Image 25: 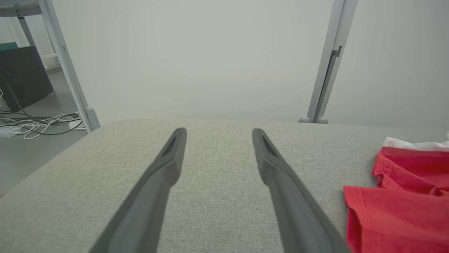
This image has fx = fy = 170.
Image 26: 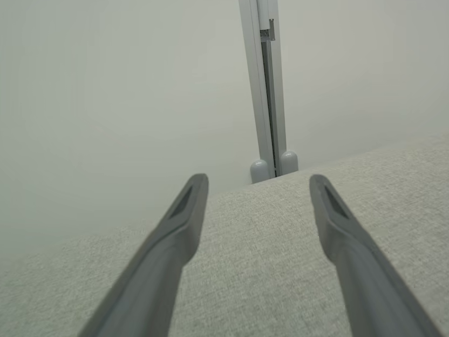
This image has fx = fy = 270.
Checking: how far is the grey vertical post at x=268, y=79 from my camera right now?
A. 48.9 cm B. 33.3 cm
A
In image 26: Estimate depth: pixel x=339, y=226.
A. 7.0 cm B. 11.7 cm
A
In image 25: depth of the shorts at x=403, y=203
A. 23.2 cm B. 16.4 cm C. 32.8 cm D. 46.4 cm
B
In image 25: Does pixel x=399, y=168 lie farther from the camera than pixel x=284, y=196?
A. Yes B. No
A
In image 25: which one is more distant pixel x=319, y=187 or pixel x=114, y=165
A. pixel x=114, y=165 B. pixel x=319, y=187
A
